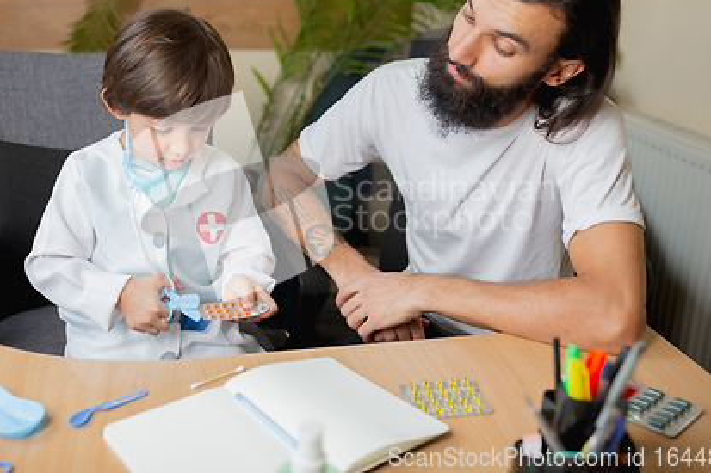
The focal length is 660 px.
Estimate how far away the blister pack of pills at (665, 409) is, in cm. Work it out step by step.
Opposite edges: (630, 398), (693, 422)
True span ≈ 8.2 cm
Apparent span = √((693 − 630)² + (422 − 398)²) = 67 px
Depth = focal length × true span / apparent span = 660 × 8.2 / 67 = 80.8 cm
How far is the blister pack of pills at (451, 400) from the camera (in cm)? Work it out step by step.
Opposite edges: (400, 386), (492, 411)
True span ≈ 11.8 cm
Apparent span = √((492 − 400)² + (411 − 386)²) = 95 px
Depth = focal length × true span / apparent span = 660 × 11.8 / 95 = 82.0 cm
